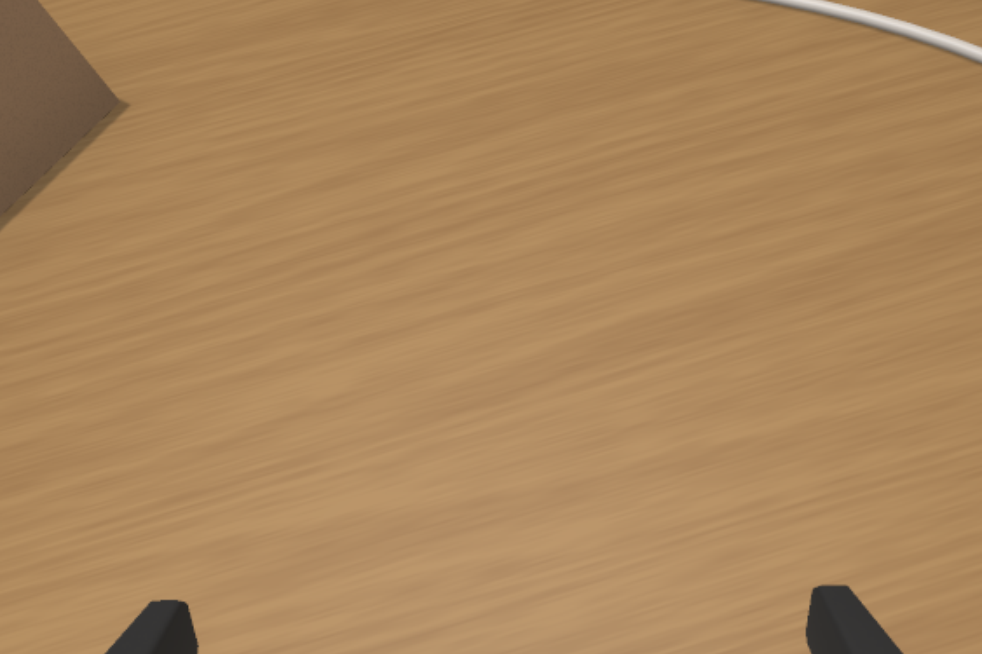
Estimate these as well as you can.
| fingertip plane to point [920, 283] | 6.4 inches |
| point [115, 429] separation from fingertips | 8.3 inches |
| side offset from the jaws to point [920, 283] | Right: 5.7 inches |
